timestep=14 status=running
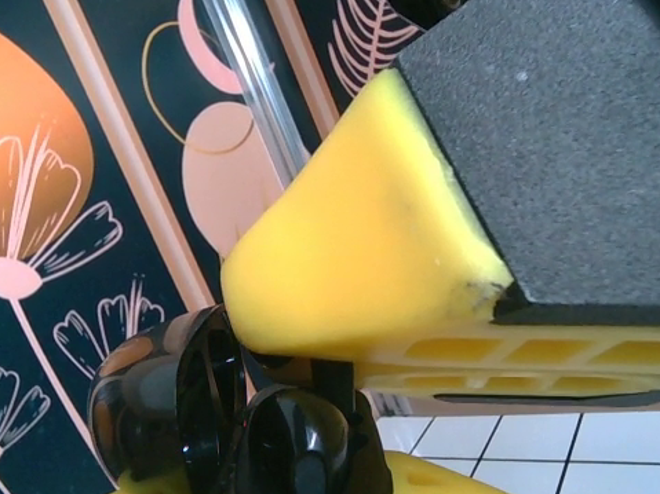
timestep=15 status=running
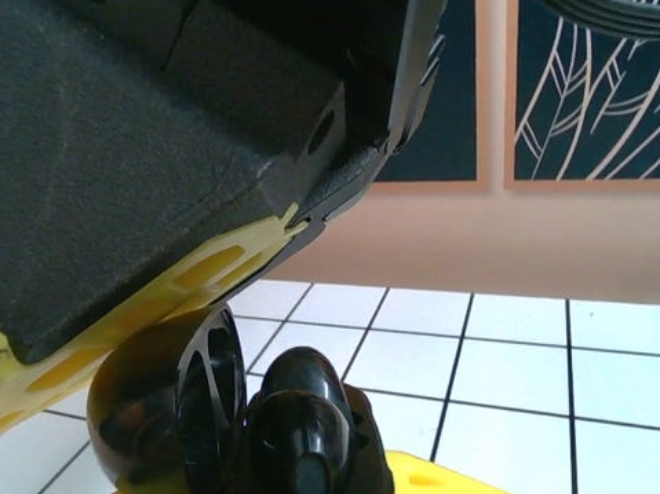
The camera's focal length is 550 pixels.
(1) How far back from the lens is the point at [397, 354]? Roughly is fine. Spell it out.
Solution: fifty-five centimetres
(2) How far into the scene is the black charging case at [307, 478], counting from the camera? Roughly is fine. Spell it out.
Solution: six centimetres
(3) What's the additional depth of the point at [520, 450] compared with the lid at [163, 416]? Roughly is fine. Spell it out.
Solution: thirty-six centimetres
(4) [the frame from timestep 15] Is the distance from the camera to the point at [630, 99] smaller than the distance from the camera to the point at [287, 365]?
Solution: no
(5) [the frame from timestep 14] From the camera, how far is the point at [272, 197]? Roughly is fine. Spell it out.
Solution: eighty-one centimetres
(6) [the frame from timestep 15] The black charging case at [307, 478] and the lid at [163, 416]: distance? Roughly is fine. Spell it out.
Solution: two centimetres
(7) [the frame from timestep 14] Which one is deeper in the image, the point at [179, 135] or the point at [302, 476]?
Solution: the point at [179, 135]
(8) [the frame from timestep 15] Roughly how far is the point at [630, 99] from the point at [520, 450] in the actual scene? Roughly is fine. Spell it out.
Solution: thirty-eight centimetres
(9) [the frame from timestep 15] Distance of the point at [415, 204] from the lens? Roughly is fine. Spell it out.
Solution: seventy centimetres
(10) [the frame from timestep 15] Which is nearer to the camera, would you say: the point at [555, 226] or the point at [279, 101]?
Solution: the point at [279, 101]
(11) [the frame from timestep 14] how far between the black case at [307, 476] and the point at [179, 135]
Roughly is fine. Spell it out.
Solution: sixty-nine centimetres
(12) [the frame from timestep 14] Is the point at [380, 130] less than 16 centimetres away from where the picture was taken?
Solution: yes
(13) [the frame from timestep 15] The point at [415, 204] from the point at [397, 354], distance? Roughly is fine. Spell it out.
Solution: twenty-three centimetres
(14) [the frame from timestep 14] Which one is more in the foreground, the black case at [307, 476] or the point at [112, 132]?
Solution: the black case at [307, 476]
